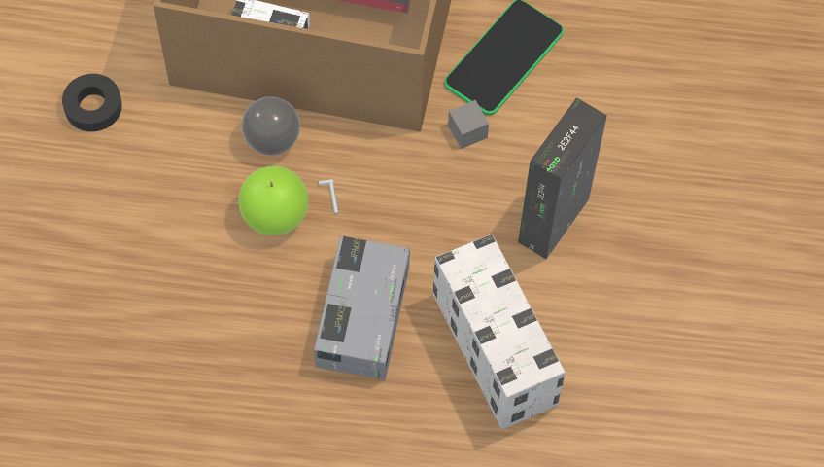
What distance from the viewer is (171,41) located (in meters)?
2.102

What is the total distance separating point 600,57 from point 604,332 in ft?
1.152

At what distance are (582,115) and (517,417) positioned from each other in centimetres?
32.9

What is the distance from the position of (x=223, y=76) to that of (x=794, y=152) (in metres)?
0.663

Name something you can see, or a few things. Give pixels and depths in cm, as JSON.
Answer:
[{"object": "box", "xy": [561, 177], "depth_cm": 192.6}, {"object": "ball", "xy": [270, 125], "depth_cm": 210.1}]

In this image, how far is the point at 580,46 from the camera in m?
2.225

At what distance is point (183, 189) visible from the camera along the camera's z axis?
7.005 feet

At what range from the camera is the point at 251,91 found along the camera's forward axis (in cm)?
216.9

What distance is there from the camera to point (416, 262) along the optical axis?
2099mm

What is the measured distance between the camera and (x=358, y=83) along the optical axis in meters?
2.101

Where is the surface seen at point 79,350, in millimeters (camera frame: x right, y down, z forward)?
(-363, 128, 2047)

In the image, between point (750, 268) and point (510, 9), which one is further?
point (510, 9)

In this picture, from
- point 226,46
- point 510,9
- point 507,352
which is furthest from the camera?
point 510,9

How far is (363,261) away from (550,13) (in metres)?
0.417

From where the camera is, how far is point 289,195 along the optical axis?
81.05 inches

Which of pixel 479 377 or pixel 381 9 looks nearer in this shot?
pixel 479 377

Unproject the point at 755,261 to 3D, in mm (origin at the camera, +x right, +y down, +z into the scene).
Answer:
(386, 31, 2106)

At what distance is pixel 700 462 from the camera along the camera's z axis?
2.002 metres
